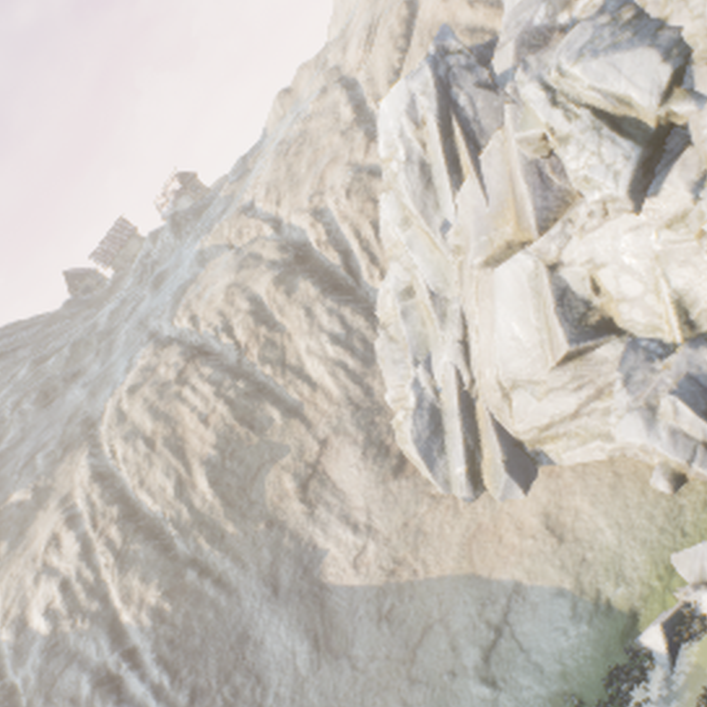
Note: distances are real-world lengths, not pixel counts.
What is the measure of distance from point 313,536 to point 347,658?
21.0 ft

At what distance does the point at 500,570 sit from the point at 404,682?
4.89 metres

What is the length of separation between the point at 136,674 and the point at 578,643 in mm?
20356

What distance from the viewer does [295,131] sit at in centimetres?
6032

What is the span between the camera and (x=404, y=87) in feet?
109

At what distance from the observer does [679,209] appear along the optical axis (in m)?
23.8

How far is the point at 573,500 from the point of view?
26.4 meters

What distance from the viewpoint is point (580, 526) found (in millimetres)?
25590

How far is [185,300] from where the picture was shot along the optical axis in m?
56.0

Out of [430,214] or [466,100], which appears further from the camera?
[430,214]

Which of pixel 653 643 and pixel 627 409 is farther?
pixel 627 409

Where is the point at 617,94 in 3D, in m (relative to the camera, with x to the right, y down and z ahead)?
(7.39, -7.31, 24.42)

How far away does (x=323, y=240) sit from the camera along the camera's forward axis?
44859mm

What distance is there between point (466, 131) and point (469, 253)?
14.4ft

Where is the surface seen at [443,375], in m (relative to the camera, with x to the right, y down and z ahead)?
(3.40, 0.90, 32.83)

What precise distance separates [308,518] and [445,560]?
8.28m

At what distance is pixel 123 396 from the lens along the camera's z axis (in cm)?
5137

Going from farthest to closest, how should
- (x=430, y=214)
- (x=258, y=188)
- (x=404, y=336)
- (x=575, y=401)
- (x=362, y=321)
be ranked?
(x=258, y=188) > (x=362, y=321) > (x=404, y=336) > (x=430, y=214) > (x=575, y=401)

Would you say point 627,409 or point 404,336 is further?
point 404,336

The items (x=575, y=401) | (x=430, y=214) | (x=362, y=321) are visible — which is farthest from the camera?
(x=362, y=321)

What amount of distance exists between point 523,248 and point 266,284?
2114 cm

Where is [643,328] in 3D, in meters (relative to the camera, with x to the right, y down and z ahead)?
(8.37, -0.69, 24.96)

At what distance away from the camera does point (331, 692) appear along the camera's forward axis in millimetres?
29138
